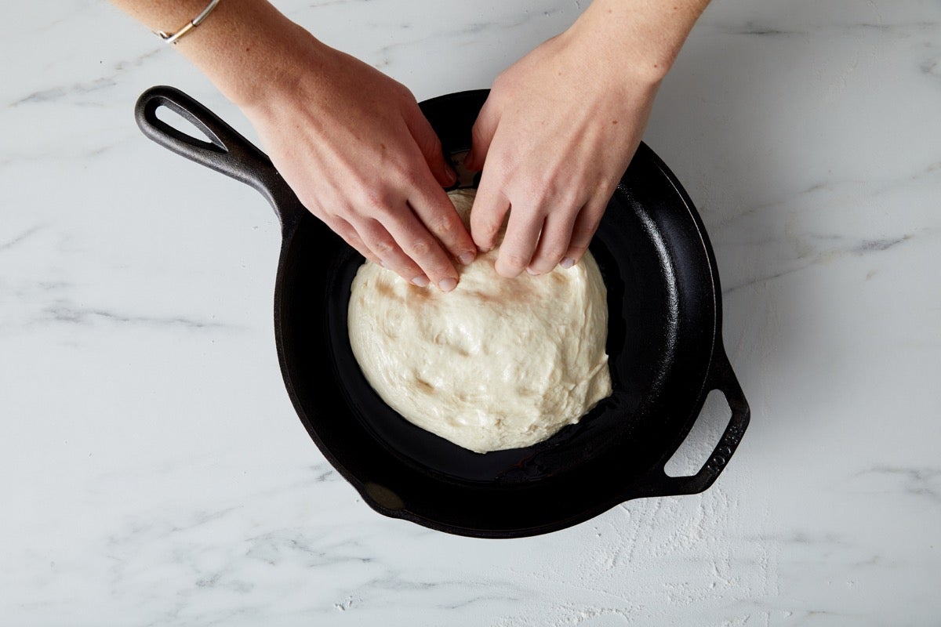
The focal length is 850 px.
Estimate the camera's range to the cast iron skillet. A rough figure will do. Answer: 63 cm
What's the distance from my viewpoint to the spot at pixel (936, 334)? A rough figure will do. Answer: 66 cm
How far is the skillet handle @ (217, 147) away from the cast iron skillet @ (554, 467)? A rough figure will do. Answer: 33 cm
Quick one: depth of the spot at pixel (164, 469)? A rough figure will do. Answer: 66 cm
